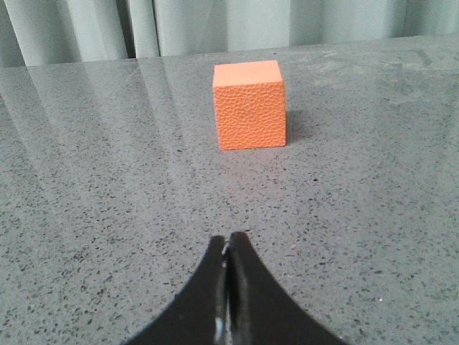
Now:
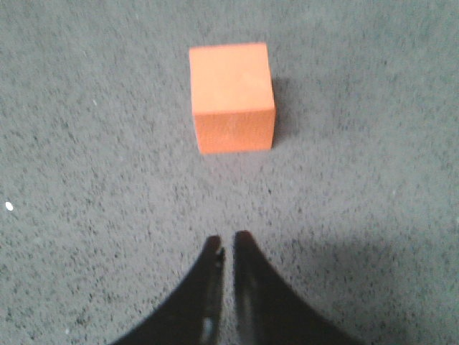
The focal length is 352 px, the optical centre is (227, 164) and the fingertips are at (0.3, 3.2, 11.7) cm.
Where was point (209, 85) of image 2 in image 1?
[228, 75]
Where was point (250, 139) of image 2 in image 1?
[265, 129]
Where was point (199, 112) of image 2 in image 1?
[219, 86]
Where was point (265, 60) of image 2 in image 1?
[276, 65]
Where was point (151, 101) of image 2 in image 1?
[181, 125]
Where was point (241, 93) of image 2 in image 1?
[255, 77]
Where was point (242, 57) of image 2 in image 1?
[257, 65]
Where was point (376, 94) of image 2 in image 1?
[383, 114]
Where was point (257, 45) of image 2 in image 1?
[270, 60]
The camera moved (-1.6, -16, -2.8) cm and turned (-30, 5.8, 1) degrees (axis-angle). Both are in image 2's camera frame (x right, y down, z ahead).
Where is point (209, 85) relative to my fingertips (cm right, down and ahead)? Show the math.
Same point in image 1: (228, 75)
Lens distortion: small
Corrected for the turn = (228, 75) rotated by (30, -5.8, -1) degrees = (181, -180)
Shift in y = -180 − 85 = -265 px
Pixels from centre = -180 − 164 = -344 px
Depth = (focal length × move down − pixels from centre × move ahead) / shift = (352 × (-16) − (-344) × (-2.8)) / (-265) = (-5632 − 963.2) / (-265) = -6595.2 / (-265) = 24.9 cm
Right of the camera = (x − centre x) × depth / focal length = (209 − 227) × 24.9 / 352 = -1.3 cm
Down from the camera = (y − centre y) × depth / focal length = (85 − 164) × 24.9 / 352 = -5.6 cm
Offset = (right, down, depth) − fingertips = (-1.3, -5.6, 24.9) − (0.3, 3.2, 11.7) = (-1.6, -8.8, 13.2) cm
Is that point where the fingertips would close? no
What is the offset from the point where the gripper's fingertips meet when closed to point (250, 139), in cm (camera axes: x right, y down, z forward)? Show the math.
Same point in image 1: (265, 129)
Lens distortion: small
Corrected for the turn = (265, 129) rotated by (30, -5.8, -1) degrees = (230, -88)
Shift in y = -88 − 139 = -227 px
Pixels from centre = -88 − 164 = -252 px
Depth = (focal length × move down − pixels from centre × move ahead) / shift = (352 × (-16) − (-252) × (-2.8)) / (-227) = (-5632 − 705.6) / (-227) = -6337.6 / (-227) = 27.9 cm
Right of the camera = (x − centre x) × depth / focal length = (250 − 227) × 27.9 / 352 = 1.8 cm
Down from the camera = (y − centre y) × depth / focal length = (139 − 164) × 27.9 / 352 = -2.0 cm
Offset = (right, down, depth) − fingertips = (1.8, -2.0, 27.9) − (0.3, 3.2, 11.7) = (1.5, -5.2, 16.2) cm
Is that point where the fingertips would close? no
